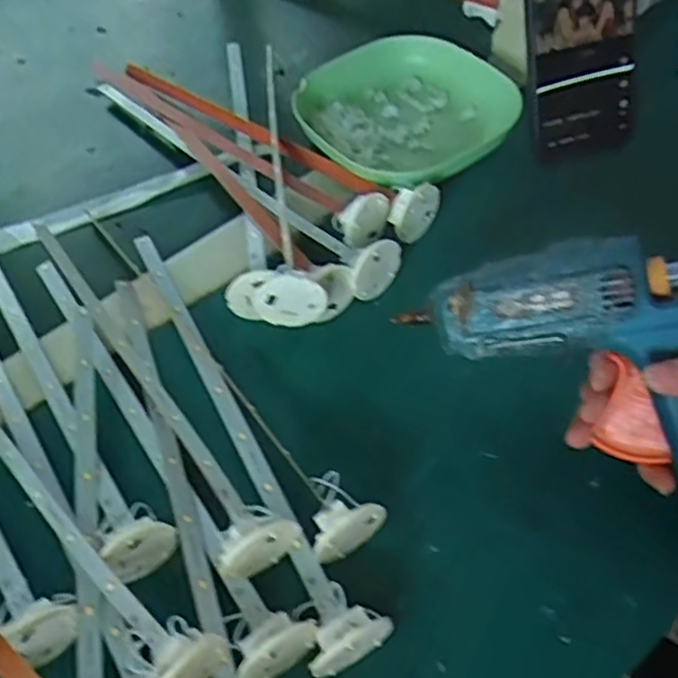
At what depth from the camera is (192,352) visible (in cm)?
40.7

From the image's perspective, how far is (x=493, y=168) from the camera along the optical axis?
0.483 m

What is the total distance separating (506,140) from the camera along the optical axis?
1.572 feet

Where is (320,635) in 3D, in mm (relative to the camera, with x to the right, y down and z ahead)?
(-8, 129, 305)

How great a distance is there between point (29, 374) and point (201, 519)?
14.3 centimetres

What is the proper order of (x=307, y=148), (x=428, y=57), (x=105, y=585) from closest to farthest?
(x=105, y=585) < (x=307, y=148) < (x=428, y=57)

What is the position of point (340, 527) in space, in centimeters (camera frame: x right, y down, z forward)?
(0.1, 8.5, 31.5)

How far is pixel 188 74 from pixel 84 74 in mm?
87

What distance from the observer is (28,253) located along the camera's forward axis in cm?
46.4

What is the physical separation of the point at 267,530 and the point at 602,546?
0.542 feet

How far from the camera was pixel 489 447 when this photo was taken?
37.6 cm

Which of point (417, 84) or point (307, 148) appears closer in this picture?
point (307, 148)

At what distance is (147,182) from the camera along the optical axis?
50.1 cm

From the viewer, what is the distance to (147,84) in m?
0.566

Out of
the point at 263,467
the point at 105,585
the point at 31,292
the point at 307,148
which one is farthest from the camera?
the point at 307,148

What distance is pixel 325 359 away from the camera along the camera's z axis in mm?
417

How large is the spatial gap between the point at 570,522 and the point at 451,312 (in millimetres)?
122

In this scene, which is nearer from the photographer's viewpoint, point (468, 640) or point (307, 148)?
point (468, 640)

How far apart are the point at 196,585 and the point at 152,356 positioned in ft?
0.455

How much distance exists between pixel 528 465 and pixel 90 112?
428 millimetres

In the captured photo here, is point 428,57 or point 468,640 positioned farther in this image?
point 428,57

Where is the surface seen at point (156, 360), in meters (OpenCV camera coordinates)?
(-0.105, 0.012, 0.403)

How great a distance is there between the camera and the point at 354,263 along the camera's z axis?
0.410 meters
